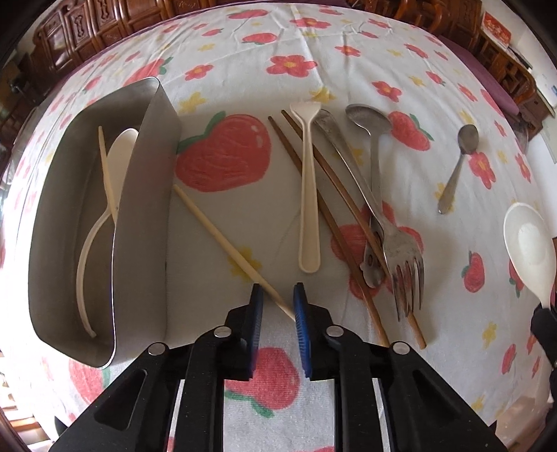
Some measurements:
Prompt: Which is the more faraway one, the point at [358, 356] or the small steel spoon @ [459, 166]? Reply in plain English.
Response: Farther: the small steel spoon @ [459, 166]

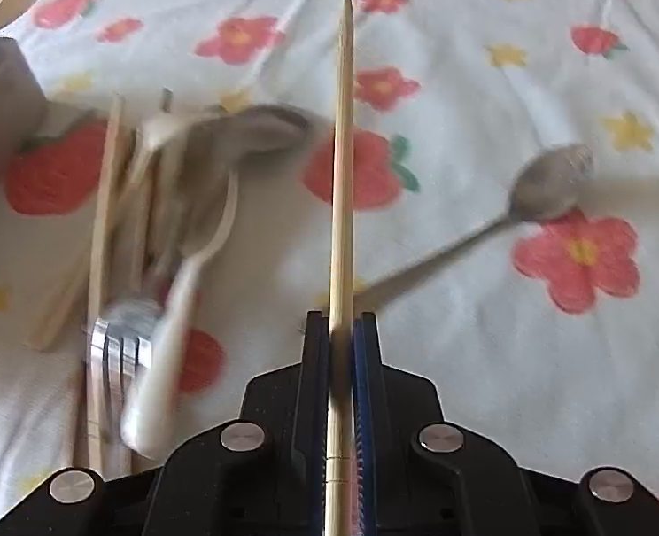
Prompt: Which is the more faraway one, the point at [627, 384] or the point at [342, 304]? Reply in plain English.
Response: Farther: the point at [627, 384]

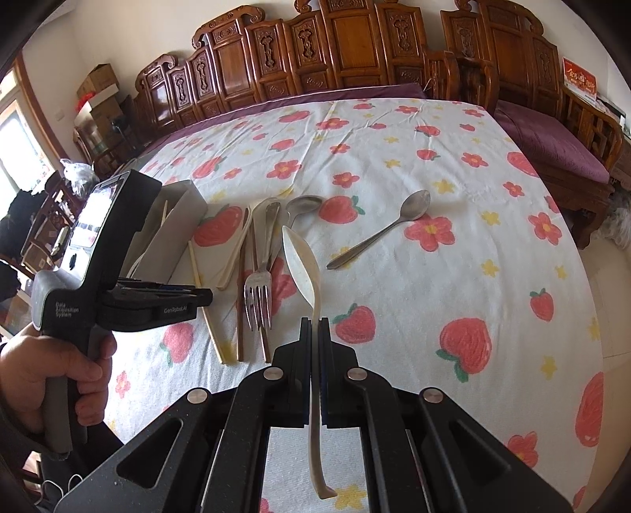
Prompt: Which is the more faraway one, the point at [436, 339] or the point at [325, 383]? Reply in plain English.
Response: Farther: the point at [436, 339]

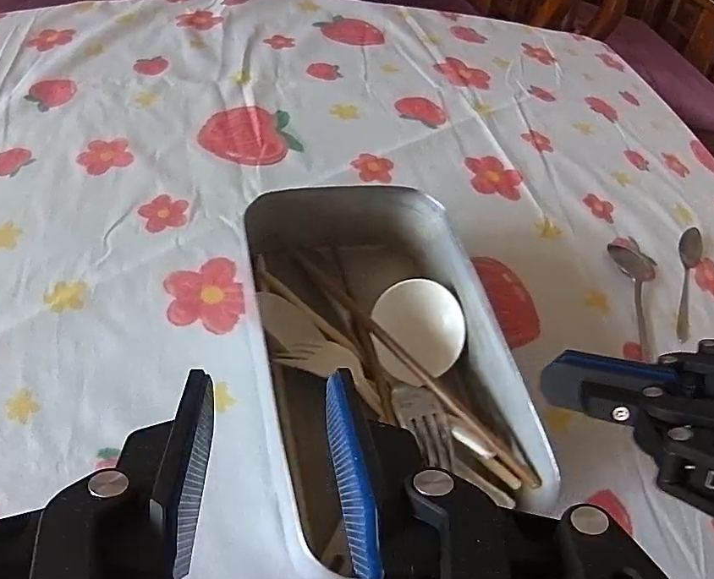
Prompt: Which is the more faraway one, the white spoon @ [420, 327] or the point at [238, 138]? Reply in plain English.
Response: Farther: the point at [238, 138]

